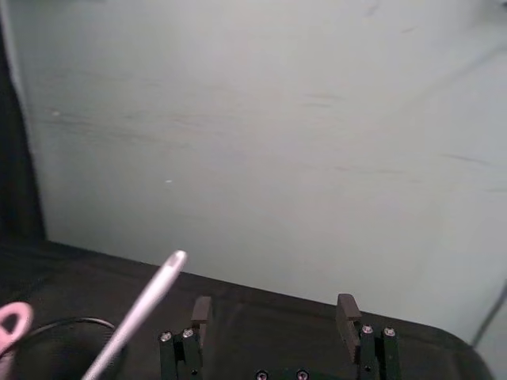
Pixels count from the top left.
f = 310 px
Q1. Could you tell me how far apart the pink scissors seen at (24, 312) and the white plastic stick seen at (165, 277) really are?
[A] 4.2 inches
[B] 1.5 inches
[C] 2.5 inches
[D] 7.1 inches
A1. D

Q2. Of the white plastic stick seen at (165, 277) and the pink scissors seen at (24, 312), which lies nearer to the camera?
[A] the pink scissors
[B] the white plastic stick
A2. B

